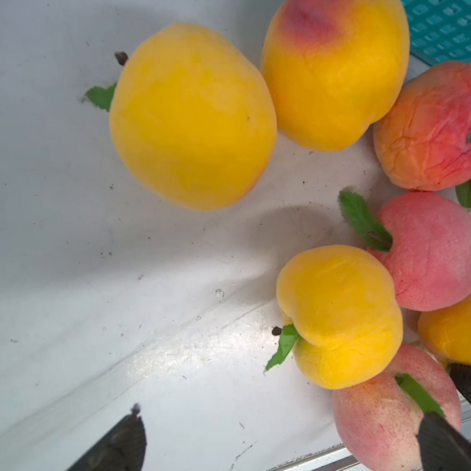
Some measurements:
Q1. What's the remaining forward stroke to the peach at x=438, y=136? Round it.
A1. 11 centimeters

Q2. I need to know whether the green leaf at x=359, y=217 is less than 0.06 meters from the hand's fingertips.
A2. no

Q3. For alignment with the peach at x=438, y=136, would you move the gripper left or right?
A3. right

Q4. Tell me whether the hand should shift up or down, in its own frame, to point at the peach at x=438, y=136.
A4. up

